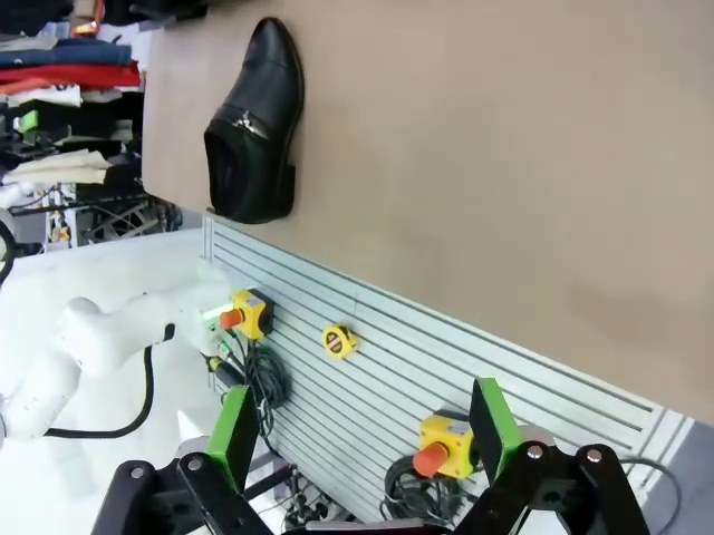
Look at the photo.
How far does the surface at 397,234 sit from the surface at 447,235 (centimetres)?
5.9 centimetres.
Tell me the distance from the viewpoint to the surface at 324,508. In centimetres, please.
85.6 centimetres.
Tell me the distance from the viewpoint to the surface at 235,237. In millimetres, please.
883 millimetres.
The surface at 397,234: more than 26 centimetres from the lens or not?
Yep.
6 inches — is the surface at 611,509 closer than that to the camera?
Yep.
